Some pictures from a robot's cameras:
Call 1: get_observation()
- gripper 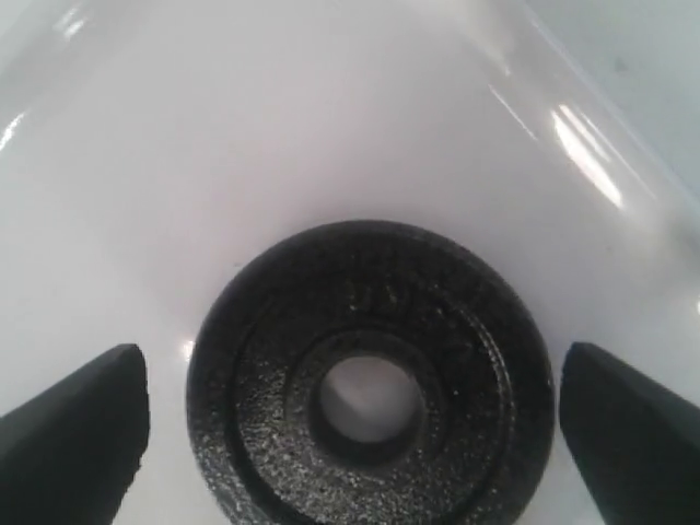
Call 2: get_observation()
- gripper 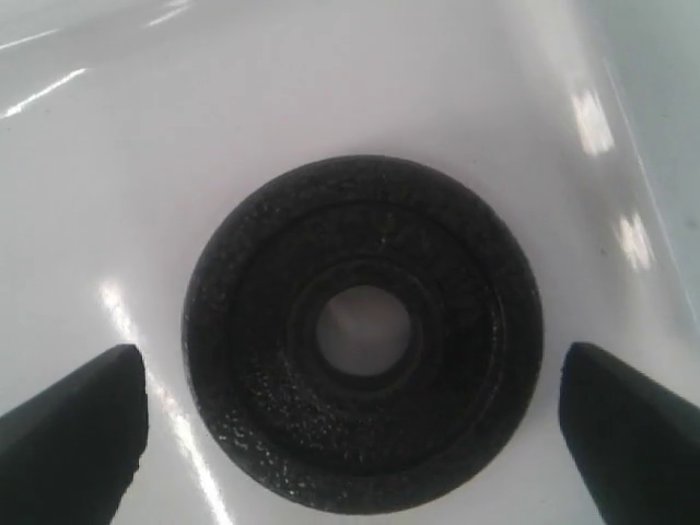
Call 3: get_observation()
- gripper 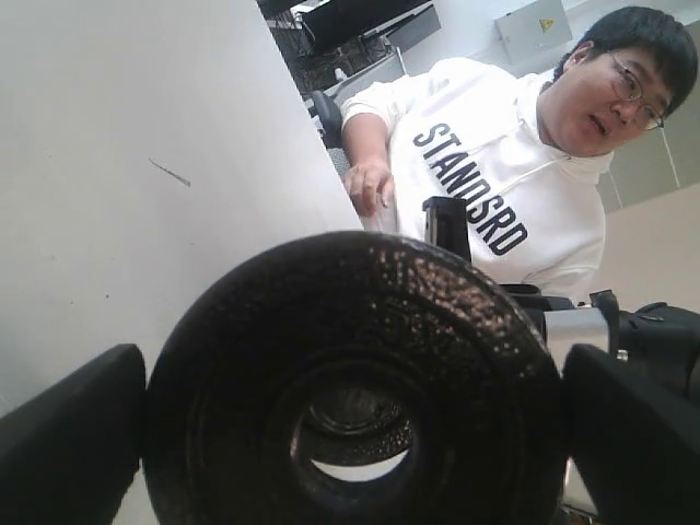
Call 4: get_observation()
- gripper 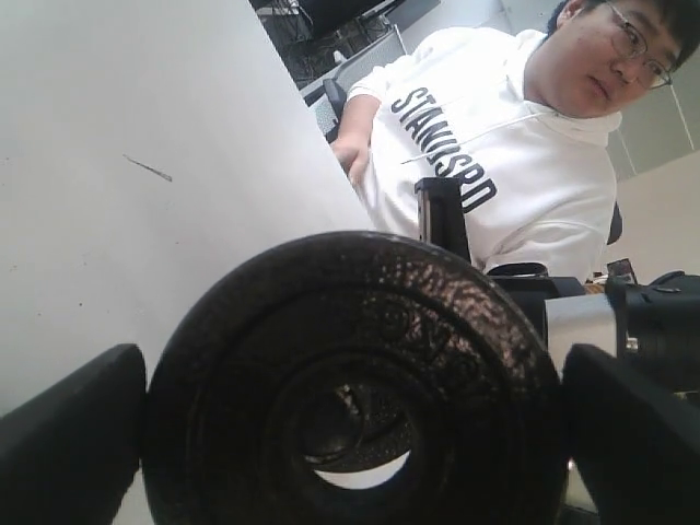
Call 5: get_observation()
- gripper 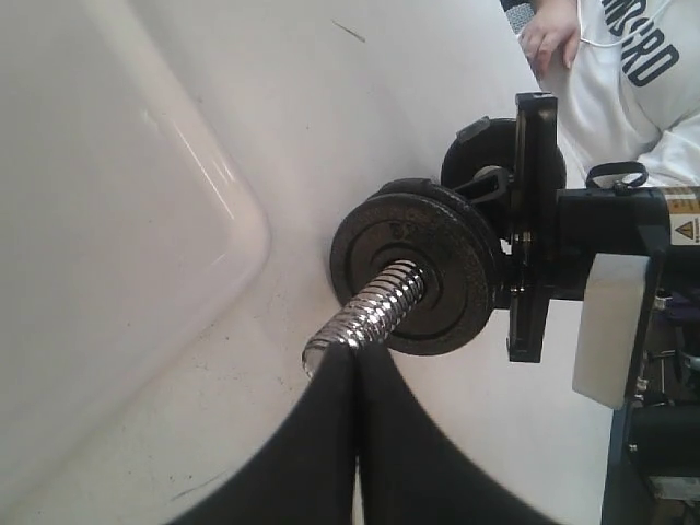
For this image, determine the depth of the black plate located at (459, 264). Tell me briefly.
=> Roughly 25.7 centimeters from the viewpoint.
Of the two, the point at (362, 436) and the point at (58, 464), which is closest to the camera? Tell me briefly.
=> That's the point at (362, 436).
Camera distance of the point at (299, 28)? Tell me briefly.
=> About 35.7 centimeters.
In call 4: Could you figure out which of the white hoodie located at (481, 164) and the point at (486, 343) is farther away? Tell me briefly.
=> the white hoodie located at (481, 164)
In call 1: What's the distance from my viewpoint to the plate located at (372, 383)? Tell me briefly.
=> It's about 14.7 centimeters away.
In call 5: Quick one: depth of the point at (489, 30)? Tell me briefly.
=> Close to 61.1 centimeters.
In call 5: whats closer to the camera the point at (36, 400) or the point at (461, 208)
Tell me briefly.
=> The point at (36, 400) is closer.
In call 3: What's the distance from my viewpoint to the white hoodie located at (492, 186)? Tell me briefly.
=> It's roughly 83.8 centimeters from the lens.
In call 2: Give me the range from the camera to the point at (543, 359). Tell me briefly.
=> Somewhere near 14.8 centimeters.
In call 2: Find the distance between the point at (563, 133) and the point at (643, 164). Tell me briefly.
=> Straight line: 2.6 centimeters.
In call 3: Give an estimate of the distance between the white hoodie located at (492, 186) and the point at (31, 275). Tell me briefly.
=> Estimated: 71.9 centimeters.
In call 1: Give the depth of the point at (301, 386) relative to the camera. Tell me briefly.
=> Roughly 13.6 centimeters from the viewpoint.
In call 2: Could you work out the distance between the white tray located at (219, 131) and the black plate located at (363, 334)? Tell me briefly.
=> I'd say 7.3 centimeters.
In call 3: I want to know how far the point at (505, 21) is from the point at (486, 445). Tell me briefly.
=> ~430.5 centimeters
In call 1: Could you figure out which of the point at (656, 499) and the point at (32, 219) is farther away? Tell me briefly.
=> The more distant is the point at (32, 219).
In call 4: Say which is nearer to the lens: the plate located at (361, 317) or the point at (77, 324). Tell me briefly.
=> Should be the plate located at (361, 317).
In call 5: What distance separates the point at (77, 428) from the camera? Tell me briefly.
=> 20.0 centimeters.
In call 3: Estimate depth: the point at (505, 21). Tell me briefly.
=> Roughly 394.1 centimeters.
